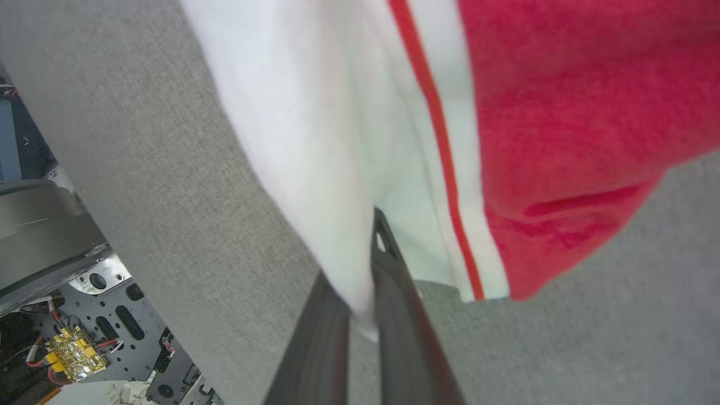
**Which one's nearer, pixel (184, 334) or pixel (174, 122)?**
pixel (174, 122)

**Which one's nearer, pixel (611, 223) or pixel (215, 324)?**
pixel (611, 223)

**Which one's nearer, pixel (199, 274) or pixel (637, 180)?**
pixel (637, 180)

**If I'm looking through this camera, how far away is pixel (149, 190)?**
4.5 inches

**In the actual world, pixel (149, 190) is how far from pixel (215, 324)?**
2.7 inches

**How far is pixel (611, 223) away from pixel (199, 274)?**
6.7 inches

**Could you tell me how far apart pixel (637, 180) and pixel (184, 334) really are?**
7.9 inches

